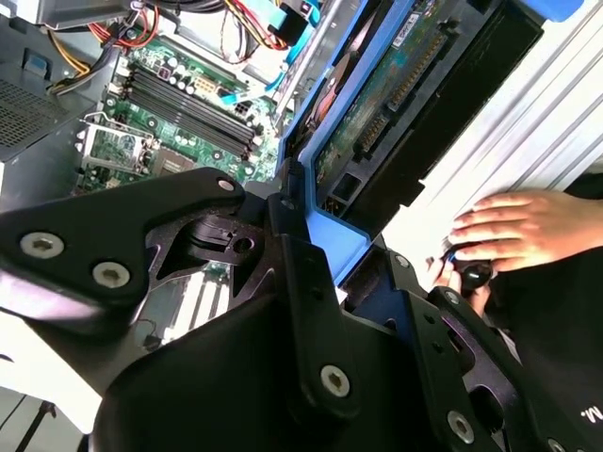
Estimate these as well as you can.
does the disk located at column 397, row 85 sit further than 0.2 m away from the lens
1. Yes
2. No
2. No

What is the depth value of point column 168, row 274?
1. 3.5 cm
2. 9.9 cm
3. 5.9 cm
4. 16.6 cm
2. 9.9 cm

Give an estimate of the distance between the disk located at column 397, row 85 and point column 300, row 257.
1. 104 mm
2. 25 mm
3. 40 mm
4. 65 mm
4. 65 mm

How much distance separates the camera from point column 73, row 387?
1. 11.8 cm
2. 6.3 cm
2. 6.3 cm

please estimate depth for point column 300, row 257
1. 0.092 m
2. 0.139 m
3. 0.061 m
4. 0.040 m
1. 0.092 m

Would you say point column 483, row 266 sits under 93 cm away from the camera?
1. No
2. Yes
2. Yes

